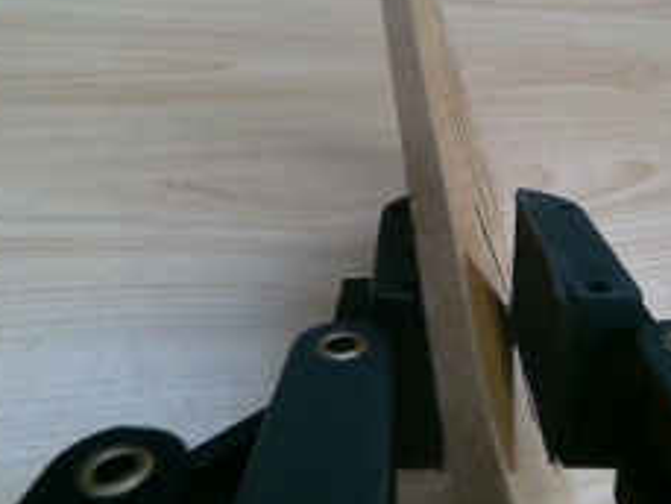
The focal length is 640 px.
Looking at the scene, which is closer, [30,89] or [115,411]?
[115,411]

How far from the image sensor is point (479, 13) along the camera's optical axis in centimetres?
29.3

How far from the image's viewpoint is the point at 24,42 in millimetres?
235

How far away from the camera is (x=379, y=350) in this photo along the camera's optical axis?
0.073m

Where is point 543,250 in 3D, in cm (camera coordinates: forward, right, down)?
(8.7, 2.9, 0.0)

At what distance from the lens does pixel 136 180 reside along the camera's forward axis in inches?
8.23

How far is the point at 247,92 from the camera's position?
0.238 m

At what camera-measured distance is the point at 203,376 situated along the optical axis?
0.176 metres

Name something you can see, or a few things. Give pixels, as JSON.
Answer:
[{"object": "board", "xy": [423, 80]}]

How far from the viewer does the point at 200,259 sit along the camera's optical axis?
196mm

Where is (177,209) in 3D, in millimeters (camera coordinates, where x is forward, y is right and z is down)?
(205, -48, -14)

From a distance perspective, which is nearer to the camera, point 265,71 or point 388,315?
point 388,315

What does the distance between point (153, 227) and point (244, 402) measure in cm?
6.3

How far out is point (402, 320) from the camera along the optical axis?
0.264 feet

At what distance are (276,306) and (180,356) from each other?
30 millimetres

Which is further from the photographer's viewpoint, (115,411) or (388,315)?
(115,411)

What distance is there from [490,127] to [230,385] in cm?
14.3

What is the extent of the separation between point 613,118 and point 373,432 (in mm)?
247
